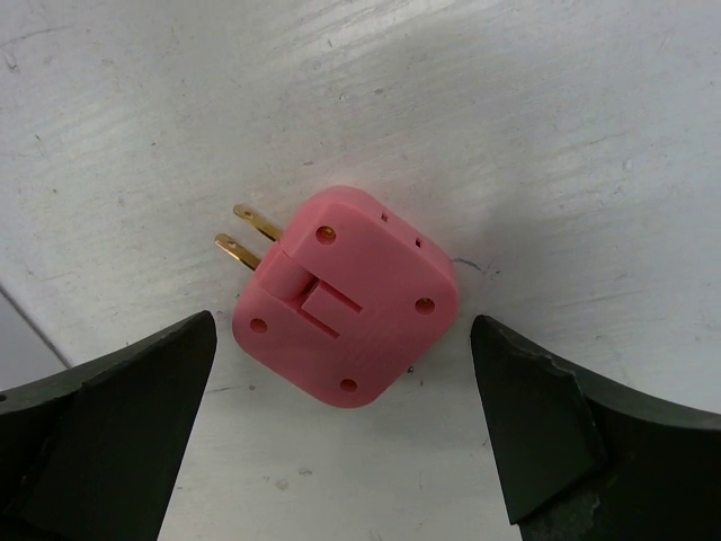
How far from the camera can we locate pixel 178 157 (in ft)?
0.451

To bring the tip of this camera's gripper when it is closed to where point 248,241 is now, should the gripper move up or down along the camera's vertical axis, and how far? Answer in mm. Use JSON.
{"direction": "up", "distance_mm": 28}

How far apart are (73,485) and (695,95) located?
164 millimetres

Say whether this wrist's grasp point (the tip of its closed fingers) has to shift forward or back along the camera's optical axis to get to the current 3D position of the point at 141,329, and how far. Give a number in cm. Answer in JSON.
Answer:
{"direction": "forward", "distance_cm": 2.0}

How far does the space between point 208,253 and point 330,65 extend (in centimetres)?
7.3

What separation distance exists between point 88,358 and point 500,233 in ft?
0.553

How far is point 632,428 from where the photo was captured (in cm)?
6.4

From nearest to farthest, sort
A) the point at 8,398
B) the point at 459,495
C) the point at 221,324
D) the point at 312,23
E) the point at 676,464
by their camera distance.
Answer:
1. the point at 676,464
2. the point at 8,398
3. the point at 312,23
4. the point at 221,324
5. the point at 459,495

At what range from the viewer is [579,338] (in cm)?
14.6

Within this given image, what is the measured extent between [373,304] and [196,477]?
137 mm

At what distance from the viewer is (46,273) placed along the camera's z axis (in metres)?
0.164

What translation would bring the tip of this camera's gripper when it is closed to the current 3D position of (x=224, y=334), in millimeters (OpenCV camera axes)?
(-45, 5, 16)

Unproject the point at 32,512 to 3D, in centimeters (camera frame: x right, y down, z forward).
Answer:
(-5.3, 3.8, 7.0)

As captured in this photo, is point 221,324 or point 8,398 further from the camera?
point 221,324

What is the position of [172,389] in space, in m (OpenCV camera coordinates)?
(-0.051, 0.030, 0.118)

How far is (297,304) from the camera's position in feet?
0.457

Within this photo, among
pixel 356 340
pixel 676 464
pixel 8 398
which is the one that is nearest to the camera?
pixel 676 464

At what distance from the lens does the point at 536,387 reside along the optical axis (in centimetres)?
9.7

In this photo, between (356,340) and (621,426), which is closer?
(621,426)

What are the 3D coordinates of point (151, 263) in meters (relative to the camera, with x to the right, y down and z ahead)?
(-0.074, -0.005, 0.156)

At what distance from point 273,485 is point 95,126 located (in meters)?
0.160

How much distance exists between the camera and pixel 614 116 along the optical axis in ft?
0.382

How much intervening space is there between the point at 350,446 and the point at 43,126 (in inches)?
6.25

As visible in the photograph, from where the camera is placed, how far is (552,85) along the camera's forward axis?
0.115 m

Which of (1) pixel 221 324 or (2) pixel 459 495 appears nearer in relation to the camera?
(1) pixel 221 324

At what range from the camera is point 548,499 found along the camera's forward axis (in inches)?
3.58

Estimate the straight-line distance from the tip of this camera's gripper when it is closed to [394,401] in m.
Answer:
0.041
